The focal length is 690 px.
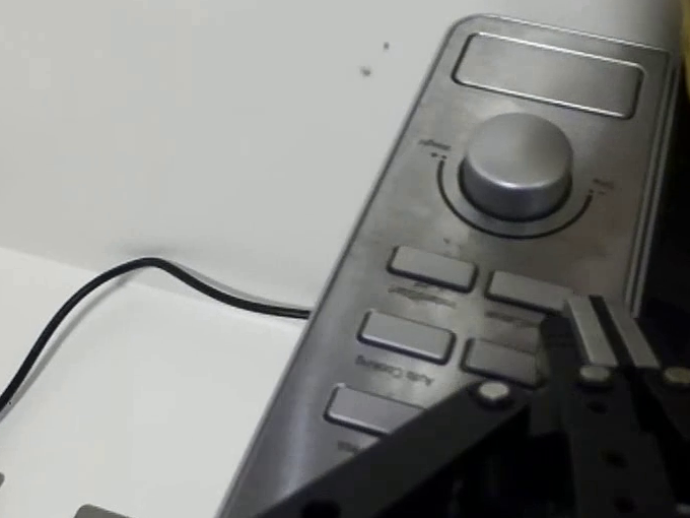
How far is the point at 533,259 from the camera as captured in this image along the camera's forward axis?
18.4 cm

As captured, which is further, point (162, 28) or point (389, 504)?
point (162, 28)

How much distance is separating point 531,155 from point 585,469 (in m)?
0.12

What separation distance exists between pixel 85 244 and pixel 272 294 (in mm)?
152

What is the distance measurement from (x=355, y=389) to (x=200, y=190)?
0.30 m

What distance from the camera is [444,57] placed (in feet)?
0.77

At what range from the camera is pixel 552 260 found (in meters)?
0.18

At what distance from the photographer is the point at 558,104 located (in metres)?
0.22

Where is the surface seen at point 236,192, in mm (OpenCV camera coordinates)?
(-62, -39, 426)

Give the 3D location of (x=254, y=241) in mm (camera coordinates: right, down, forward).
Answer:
(-57, -11, 463)

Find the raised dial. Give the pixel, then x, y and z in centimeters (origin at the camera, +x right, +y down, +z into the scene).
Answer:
(516, 159), at (4.8, -2.8, 19.1)

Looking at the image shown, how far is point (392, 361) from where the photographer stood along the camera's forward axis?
0.17 meters

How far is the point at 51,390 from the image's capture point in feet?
1.75

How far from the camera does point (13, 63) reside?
16.20 inches

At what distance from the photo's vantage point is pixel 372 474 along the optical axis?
0.10 metres

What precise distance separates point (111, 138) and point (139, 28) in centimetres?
9.8

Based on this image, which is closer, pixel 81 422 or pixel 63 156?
pixel 63 156

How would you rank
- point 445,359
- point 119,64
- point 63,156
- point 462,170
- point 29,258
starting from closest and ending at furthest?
point 445,359
point 462,170
point 119,64
point 63,156
point 29,258
